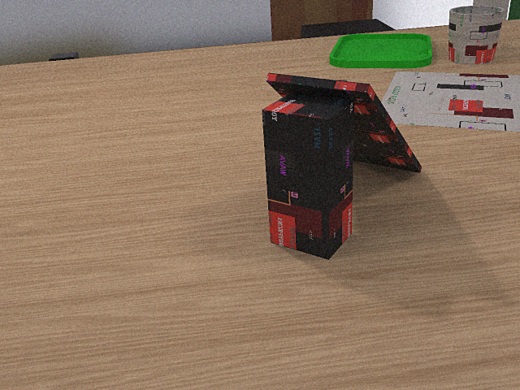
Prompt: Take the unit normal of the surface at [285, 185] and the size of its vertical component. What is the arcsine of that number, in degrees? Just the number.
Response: 0

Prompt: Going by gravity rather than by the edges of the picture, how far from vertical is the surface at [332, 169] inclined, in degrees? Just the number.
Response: 0

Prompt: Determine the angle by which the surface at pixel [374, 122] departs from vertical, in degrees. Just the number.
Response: 49

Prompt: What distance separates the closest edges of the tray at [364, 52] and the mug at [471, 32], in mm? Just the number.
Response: 24

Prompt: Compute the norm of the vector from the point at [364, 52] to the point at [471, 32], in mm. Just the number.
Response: 174

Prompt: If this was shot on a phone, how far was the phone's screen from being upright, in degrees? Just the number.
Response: 28

